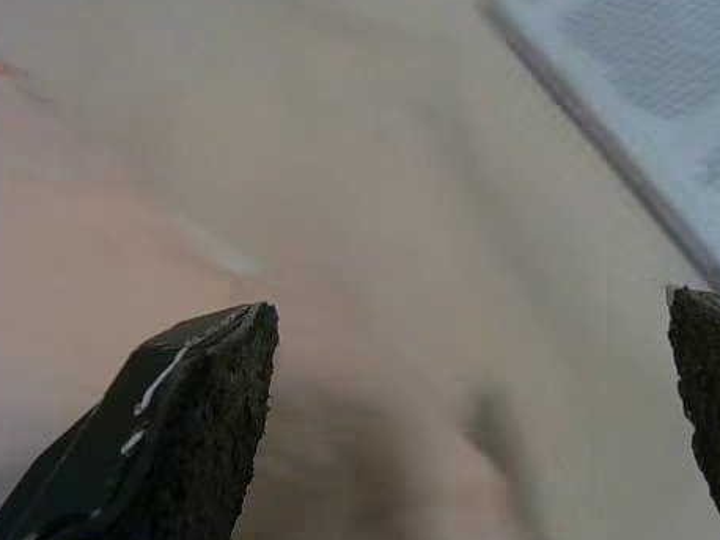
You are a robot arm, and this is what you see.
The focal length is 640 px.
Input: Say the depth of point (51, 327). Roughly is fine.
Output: 12 cm
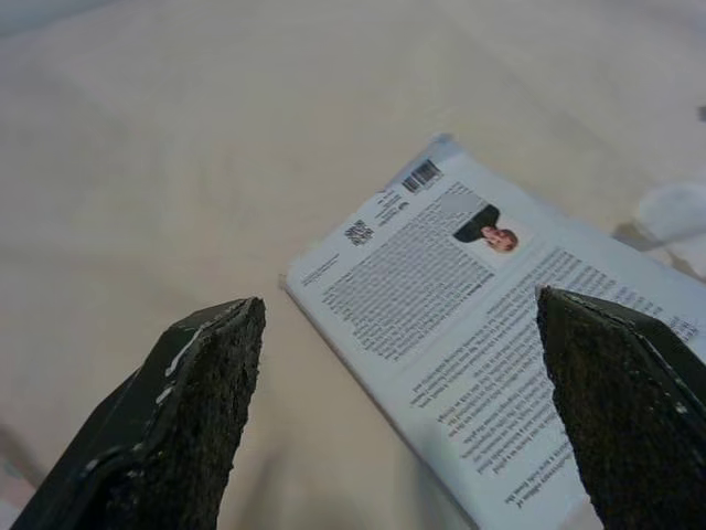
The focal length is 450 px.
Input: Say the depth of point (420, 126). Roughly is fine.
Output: 34 cm
